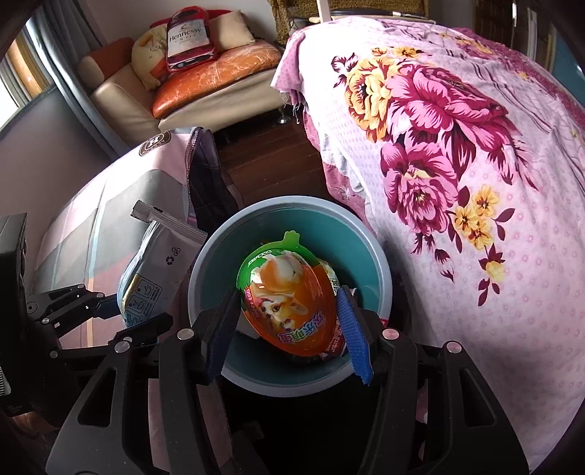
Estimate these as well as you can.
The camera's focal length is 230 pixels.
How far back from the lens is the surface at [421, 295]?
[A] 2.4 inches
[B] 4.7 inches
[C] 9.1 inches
[C]

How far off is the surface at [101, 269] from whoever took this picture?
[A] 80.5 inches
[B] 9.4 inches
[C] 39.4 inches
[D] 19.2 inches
[B]

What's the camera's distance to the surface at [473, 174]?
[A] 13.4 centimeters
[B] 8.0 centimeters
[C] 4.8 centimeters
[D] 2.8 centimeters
[A]

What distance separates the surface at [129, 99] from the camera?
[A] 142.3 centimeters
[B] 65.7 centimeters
[B]

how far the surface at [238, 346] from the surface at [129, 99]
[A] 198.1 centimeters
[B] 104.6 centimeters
[B]

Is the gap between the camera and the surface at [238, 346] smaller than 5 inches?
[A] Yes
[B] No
[B]

